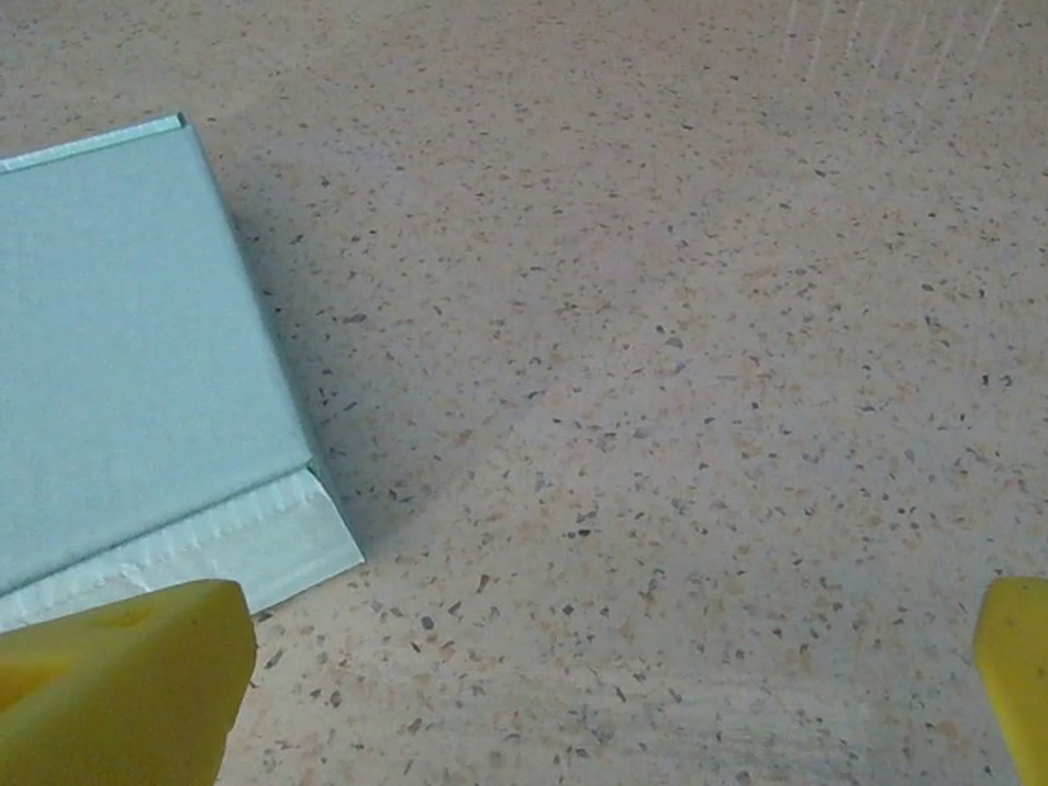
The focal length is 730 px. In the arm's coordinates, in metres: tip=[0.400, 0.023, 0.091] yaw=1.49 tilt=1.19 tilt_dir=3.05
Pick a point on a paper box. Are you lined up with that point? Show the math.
Paper box: pixel (159, 460)
Spot straight below the gripper: (598, 765)
Gap right in the image ~ -0.092 m
Gap up in the image ~ 0.048 m
Image right, in the arm's axes = (cos(yaw), sin(yaw)) = (cos(1.49), sin(1.49)) = (0.081, 0.997)
Image up, in the arm's axes = (-sin(yaw), cos(yaw)) = (-0.997, 0.081)
Move = gap right * image right + gap up * image up = -0.092 * (0.081, 0.997) + 0.048 * (-0.997, 0.081) = (-0.055, -0.088) m
New position = tip + move = (0.400, 0.023) + (-0.055, -0.088) = (0.345, -0.065) m
Length of the move = sqrt((-0.055)**2 + (-0.088)**2) = 0.104 m
Lined up (within 0.02 m)? 0.104 >= 0.02, so no
